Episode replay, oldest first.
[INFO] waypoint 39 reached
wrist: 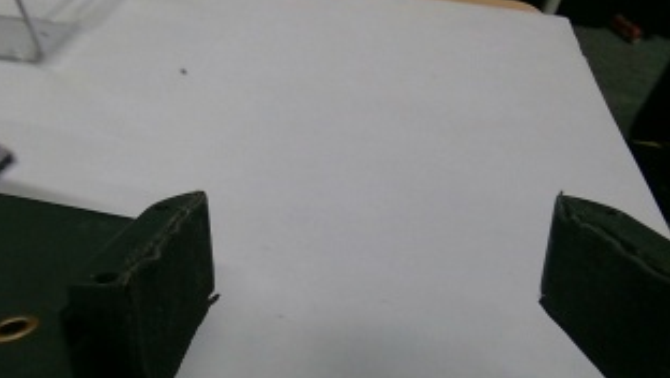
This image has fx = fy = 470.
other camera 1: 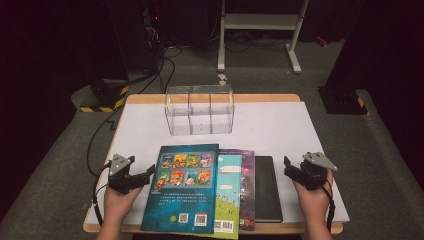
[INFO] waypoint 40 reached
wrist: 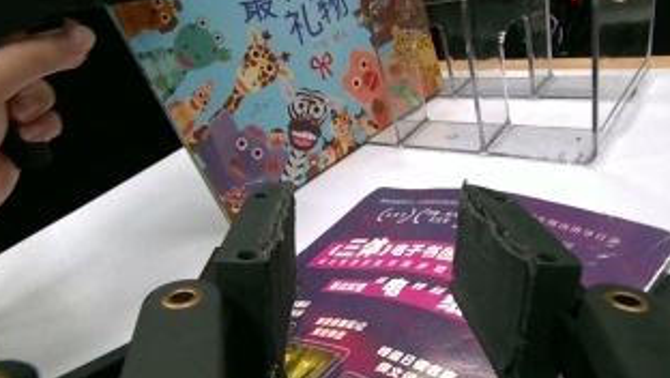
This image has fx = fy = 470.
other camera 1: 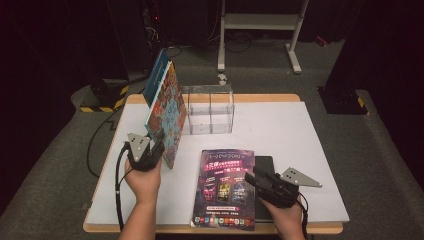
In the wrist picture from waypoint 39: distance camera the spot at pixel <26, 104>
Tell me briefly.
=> The spot at pixel <26, 104> is at a depth of 25.2cm.
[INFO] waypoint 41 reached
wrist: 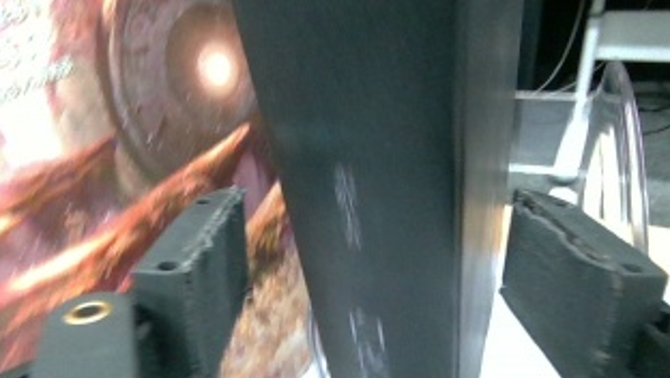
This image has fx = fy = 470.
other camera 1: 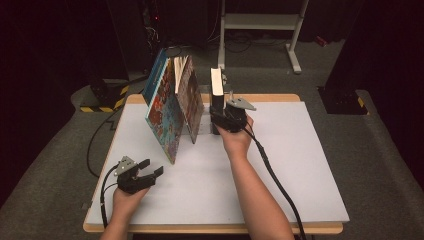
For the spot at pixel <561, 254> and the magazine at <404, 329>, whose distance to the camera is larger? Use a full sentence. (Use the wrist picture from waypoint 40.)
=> Between the spot at pixel <561, 254> and the magazine at <404, 329>, the greater distance from the camera belongs to the magazine at <404, 329>.
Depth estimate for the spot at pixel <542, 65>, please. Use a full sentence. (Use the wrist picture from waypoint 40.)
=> The estimated depth of the spot at pixel <542, 65> from the camera is 43.0cm.
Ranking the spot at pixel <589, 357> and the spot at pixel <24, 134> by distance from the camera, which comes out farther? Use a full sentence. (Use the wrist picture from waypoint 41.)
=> Comparing how far the spot at pixel <589, 357> and the spot at pixel <24, 134> are from the camera, the farther is the spot at pixel <24, 134>.
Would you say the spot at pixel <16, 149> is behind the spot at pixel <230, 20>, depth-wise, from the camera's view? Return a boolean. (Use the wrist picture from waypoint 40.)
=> false
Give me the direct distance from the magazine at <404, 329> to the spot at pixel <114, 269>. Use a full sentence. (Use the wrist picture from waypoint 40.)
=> The distance separating the magazine at <404, 329> and the spot at pixel <114, 269> is roughly 28.6cm.
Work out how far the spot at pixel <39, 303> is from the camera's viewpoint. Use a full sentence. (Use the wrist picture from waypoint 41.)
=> The z-distance from the camera to the spot at pixel <39, 303> is 14.2cm.
